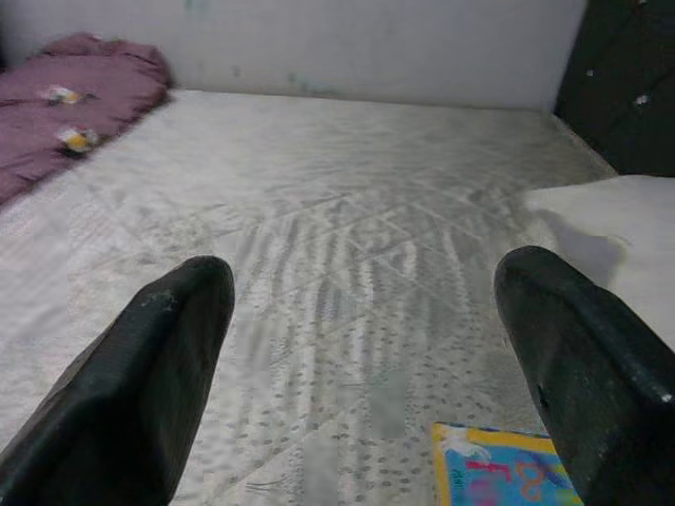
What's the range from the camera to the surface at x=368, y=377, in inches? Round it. 20 inches, roughly.
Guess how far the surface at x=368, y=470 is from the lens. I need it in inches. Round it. 17 inches or so.
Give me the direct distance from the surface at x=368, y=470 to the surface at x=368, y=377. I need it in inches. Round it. Looks like 4 inches.
